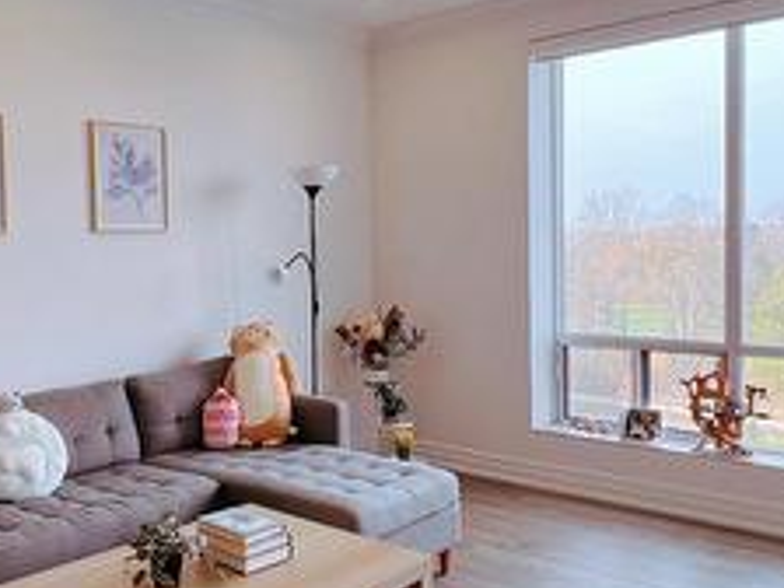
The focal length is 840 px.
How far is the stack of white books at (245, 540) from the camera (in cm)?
241.0
